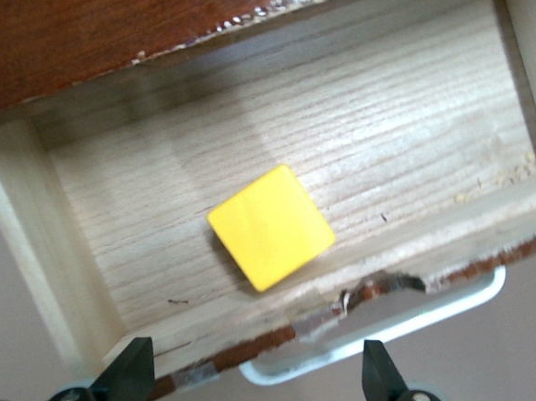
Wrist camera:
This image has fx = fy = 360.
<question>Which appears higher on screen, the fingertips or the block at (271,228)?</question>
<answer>The block at (271,228)</answer>
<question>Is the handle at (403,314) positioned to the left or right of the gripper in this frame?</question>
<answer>Right</answer>
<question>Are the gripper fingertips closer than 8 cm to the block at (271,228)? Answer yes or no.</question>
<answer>Yes</answer>
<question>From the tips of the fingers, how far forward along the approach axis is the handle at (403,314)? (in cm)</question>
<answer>Around 5.1 cm</answer>
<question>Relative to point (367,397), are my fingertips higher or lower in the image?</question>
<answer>Higher</answer>
